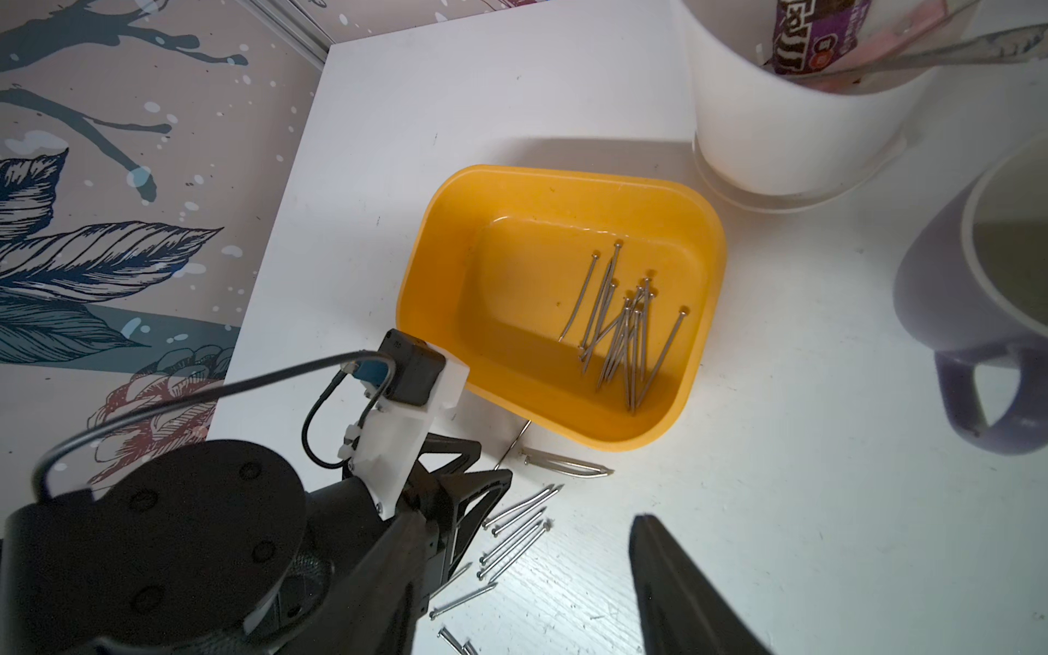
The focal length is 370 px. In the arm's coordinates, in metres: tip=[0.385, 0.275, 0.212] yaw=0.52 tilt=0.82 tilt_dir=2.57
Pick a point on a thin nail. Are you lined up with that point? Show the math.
Thin nail: at (595, 253)
Where the gripper would land, going straight down: (647, 462)
Gap right in the picture ≈ -0.030 m
Gap up in the picture ≈ 0.154 m
Picture right, in the arm's axes = (cos(yaw), sin(yaw)) = (cos(0.52), sin(0.52)) = (0.868, 0.497)
Picture up, in the arm's axes = (-sin(yaw), cos(yaw)) = (-0.497, 0.868)
Move = gap right * picture right + gap up * picture up = -0.030 * (0.868, 0.497) + 0.154 * (-0.497, 0.868) = (-0.103, 0.119) m
New position = tip + move = (0.385, 0.275) + (-0.103, 0.119) = (0.282, 0.394) m
Distance to move = sqrt((-0.103)^2 + 0.119^2) = 0.157 m
Lined up (within 0.02 m)? 0.157 >= 0.02, so no
